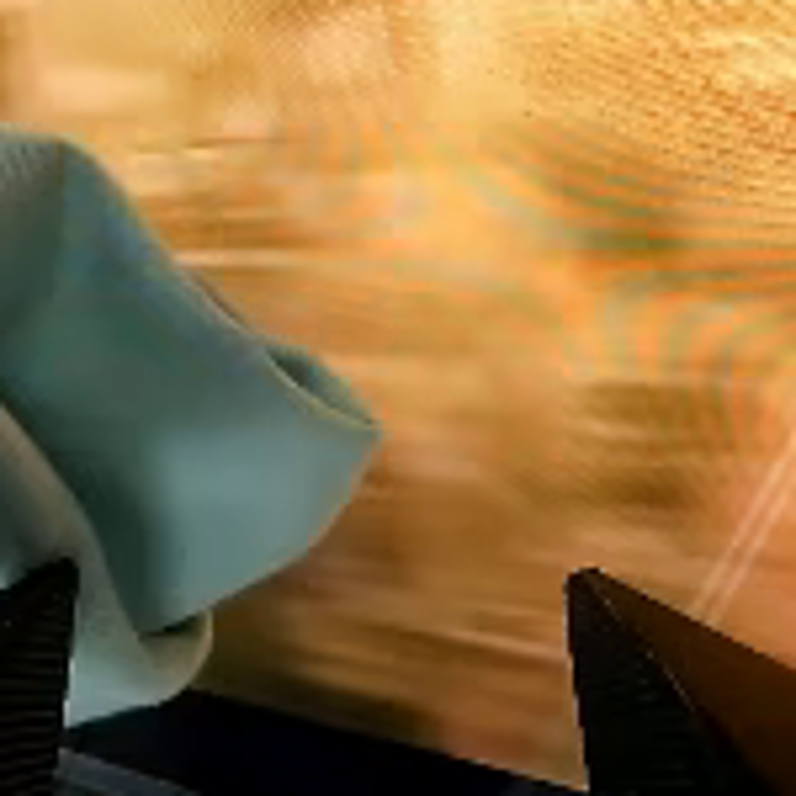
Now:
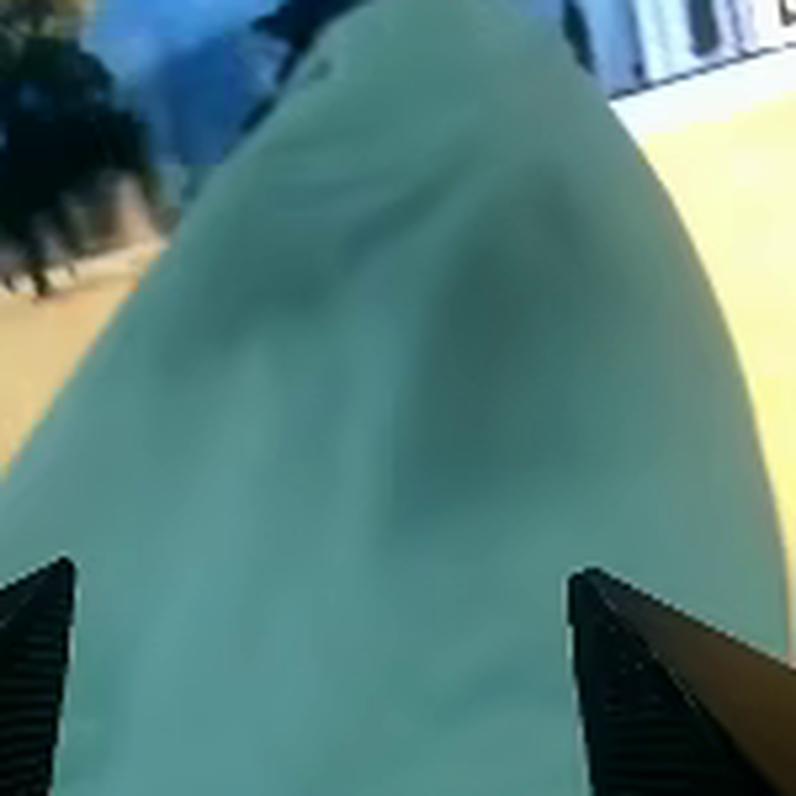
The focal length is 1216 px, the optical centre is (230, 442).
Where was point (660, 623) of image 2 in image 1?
on the gripper
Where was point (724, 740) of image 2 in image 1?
on the gripper
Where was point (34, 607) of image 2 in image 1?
on the gripper
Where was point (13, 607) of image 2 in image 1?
on the gripper
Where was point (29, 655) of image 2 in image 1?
on the gripper
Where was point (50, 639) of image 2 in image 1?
on the gripper
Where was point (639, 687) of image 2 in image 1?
on the gripper
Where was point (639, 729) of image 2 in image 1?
on the gripper
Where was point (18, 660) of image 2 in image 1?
on the gripper
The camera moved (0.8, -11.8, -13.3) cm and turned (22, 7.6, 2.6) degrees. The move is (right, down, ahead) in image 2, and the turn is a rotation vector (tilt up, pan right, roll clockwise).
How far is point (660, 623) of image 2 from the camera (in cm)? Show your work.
In image 1: it moves with the camera, so can't triangulate
Estimated depth: about 14.2 cm
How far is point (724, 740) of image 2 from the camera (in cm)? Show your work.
In image 1: it moves with the camera, so can't triangulate
Estimated depth: about 11.9 cm
